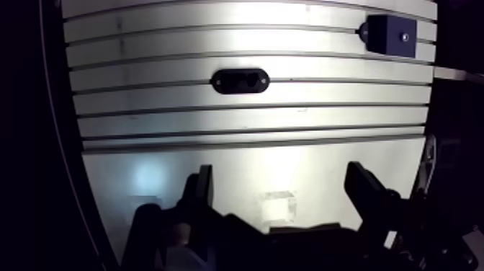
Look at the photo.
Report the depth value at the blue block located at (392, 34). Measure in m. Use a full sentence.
The blue block located at (392, 34) lies at roughly 0.407 m from the camera.

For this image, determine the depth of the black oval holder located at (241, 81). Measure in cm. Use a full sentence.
The black oval holder located at (241, 81) lies at roughly 47.9 cm from the camera.

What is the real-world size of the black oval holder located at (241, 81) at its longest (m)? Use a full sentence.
At full length, the black oval holder located at (241, 81) measures close to 0.108 m.

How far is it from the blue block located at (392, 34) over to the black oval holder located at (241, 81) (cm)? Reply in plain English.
Straight-line distance, the blue block located at (392, 34) to the black oval holder located at (241, 81): 29.3 cm.

